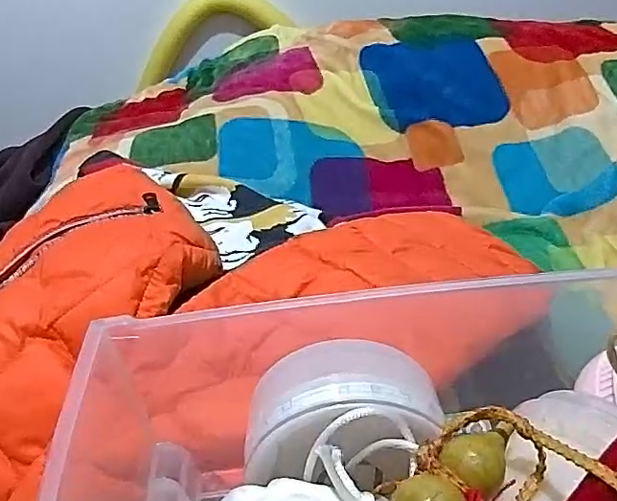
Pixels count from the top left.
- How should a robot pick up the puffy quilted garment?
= Pinch a generous fold of the fabric away from the zipper and lift slowly so it doesn't snag.
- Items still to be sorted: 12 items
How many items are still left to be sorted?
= There are 12 items still left to be sorted.
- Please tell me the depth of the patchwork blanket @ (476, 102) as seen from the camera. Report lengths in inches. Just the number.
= 26
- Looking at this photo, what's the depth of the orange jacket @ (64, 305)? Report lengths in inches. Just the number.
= 11
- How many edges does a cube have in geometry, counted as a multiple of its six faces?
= Two times as many
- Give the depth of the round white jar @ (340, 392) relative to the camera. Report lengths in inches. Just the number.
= 6
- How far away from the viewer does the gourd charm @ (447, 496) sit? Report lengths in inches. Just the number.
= 5
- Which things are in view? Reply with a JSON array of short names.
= ["orange quilted jacket", "multicoloured blanket", "clear plastic bin", "round white container", "white cord", "green gourd-shaped charm", "braided cord", "yellow curved bar", "dark fabric"]
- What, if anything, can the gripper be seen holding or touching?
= Nothing that can be seen
